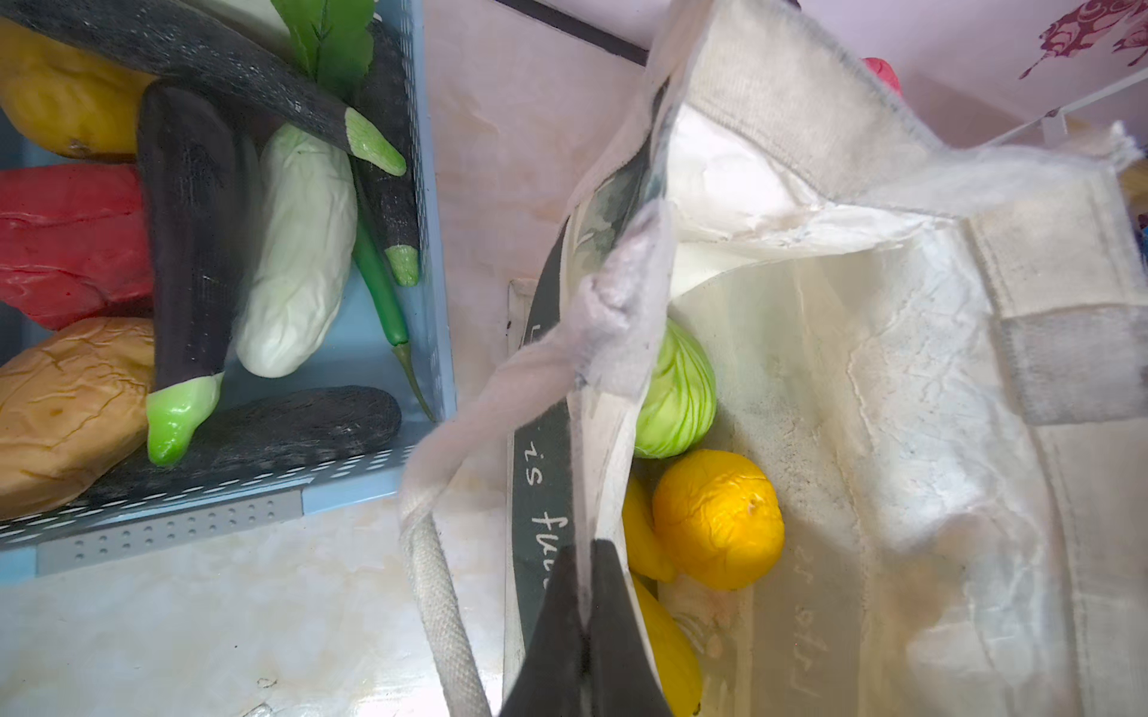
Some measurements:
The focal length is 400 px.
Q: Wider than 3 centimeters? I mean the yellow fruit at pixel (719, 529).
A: Yes
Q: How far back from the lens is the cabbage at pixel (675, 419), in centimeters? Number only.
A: 22.4
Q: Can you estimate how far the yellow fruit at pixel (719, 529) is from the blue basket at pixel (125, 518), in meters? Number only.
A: 0.262
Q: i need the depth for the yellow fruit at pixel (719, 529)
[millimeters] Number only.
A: 211
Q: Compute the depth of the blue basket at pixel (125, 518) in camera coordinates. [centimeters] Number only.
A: 16.0
